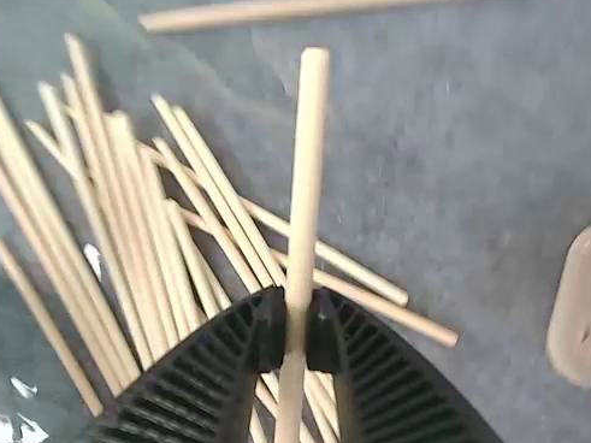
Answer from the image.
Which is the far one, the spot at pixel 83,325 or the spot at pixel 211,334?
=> the spot at pixel 83,325
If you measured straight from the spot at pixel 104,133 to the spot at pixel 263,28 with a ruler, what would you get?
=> 9.3 centimeters
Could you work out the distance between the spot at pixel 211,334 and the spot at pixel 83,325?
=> 18.6 centimeters
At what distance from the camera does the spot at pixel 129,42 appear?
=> 27.4 centimeters
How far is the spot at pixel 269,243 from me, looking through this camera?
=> 26.6 centimeters
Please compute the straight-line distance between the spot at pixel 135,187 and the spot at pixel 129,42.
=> 7.2 centimeters
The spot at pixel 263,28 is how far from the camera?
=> 26.5 centimeters
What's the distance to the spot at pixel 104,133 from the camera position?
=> 27.4 centimeters
